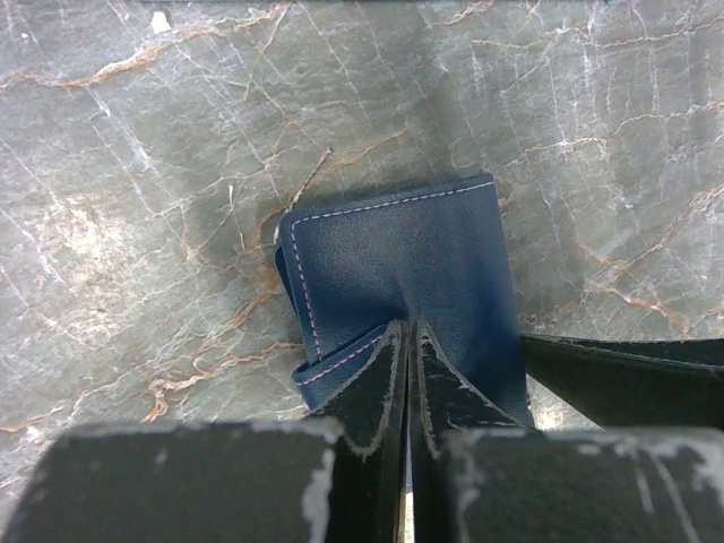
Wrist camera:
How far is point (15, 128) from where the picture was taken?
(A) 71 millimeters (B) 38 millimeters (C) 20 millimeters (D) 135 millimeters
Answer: D
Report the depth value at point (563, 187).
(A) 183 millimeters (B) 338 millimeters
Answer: A
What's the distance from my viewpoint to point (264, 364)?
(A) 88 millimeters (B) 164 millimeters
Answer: B
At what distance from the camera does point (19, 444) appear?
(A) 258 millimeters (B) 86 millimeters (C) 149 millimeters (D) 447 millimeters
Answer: C
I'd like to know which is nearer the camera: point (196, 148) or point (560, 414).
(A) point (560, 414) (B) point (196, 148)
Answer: B
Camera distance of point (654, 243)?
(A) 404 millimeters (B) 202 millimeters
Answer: B
